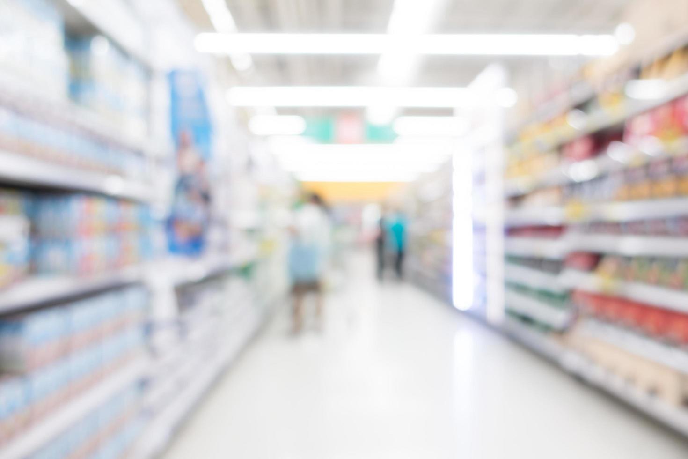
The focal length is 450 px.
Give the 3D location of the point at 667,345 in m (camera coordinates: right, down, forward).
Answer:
(1.88, 0.67, 2.61)

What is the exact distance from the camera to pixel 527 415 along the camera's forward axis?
2.85 m

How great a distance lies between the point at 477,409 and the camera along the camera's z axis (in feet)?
9.71

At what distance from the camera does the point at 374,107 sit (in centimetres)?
1020

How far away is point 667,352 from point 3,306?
315 cm

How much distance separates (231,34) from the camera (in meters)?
5.57

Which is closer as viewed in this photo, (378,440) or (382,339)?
(378,440)

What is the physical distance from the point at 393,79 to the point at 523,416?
251 inches

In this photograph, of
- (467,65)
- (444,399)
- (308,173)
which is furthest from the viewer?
(308,173)

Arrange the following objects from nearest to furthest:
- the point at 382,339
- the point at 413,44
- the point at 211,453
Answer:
the point at 211,453, the point at 382,339, the point at 413,44

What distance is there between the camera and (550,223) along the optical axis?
4.24 m

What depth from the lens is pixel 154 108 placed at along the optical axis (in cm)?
238

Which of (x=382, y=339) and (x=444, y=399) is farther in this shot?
(x=382, y=339)

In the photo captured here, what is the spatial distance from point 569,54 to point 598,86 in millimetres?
3907

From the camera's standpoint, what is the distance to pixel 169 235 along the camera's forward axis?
8.95 feet

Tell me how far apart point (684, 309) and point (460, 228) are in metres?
4.23

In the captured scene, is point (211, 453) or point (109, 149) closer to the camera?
point (109, 149)

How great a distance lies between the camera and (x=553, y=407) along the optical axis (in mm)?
3000

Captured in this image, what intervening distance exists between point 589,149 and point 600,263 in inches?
35.5

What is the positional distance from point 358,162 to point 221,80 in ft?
36.1

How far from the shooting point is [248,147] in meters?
5.09

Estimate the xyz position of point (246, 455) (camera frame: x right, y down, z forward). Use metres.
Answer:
(-0.51, 1.19, 2.37)

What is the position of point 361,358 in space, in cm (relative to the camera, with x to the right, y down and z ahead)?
(16, 122, 426)
